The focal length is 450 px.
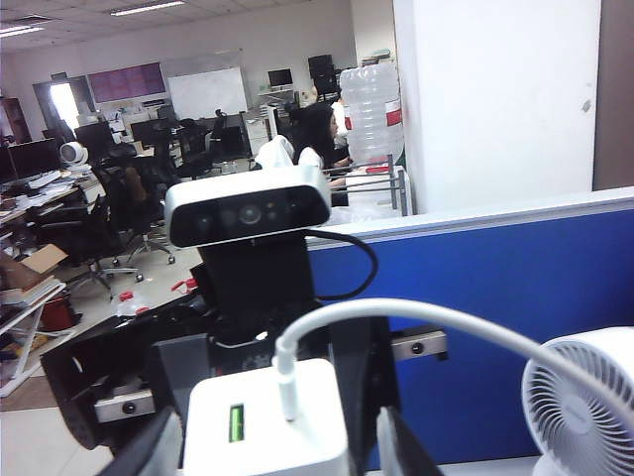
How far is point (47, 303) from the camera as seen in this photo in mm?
2704

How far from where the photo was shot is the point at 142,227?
3.617 meters

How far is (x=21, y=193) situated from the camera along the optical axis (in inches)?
138.82

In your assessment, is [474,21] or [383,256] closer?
[383,256]

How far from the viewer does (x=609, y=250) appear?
0.620m

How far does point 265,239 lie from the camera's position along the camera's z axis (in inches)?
8.73

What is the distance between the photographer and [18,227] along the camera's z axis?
3116mm

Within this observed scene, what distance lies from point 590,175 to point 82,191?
3.487 metres

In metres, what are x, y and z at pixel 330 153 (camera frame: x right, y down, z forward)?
(0.044, -0.481, 2.597)

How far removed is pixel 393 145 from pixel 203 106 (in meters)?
4.616

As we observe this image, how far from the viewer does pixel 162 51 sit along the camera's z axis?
5.871m

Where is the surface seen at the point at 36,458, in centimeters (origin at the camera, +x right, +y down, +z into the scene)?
(-122.4, 94.8, 191.8)

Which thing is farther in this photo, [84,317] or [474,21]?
[84,317]

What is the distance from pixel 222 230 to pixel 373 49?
6.169 m

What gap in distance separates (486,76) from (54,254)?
268.7 centimetres

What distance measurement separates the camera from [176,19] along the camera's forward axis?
18.687 feet

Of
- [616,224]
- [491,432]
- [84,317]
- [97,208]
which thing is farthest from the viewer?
[97,208]

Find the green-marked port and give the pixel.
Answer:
[236,421]
